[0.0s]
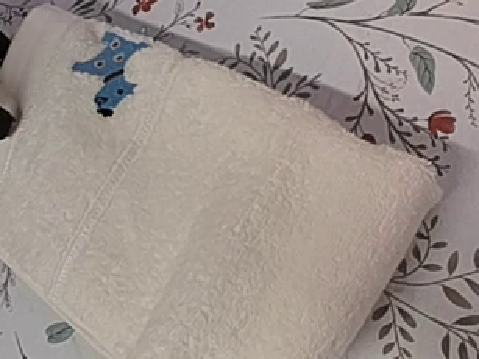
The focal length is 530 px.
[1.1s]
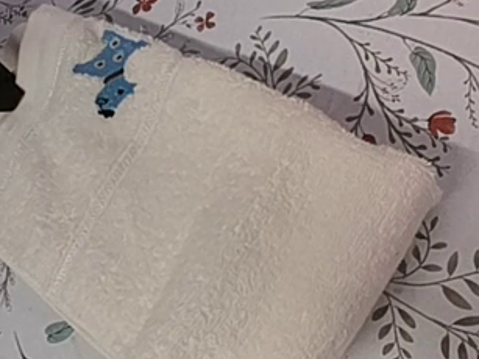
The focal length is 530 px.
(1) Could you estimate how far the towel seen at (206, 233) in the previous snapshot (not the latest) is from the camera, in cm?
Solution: 20 cm
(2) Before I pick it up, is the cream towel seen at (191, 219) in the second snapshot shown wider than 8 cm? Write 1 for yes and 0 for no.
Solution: 1
